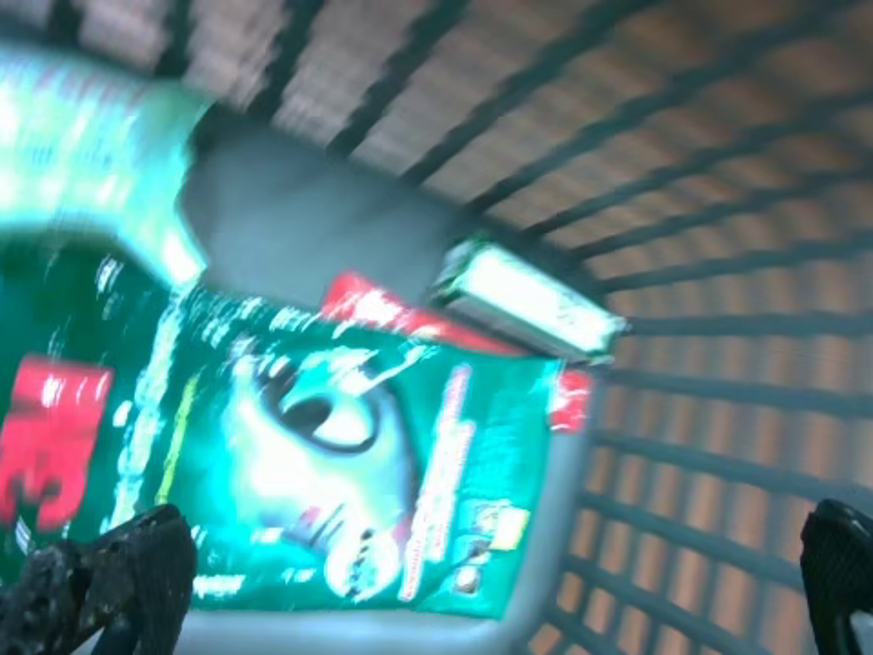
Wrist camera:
[request] Along the viewing direction, how far away is the red packet seen at (x=359, y=302) (centimetres)? Tell me briefly.
[reply] 28.4 centimetres.
[request] Does the hand's line of travel pass the red packet seen at (x=359, y=302) at a distance of 4.2 centimetres or less? True or false?
[reply] false
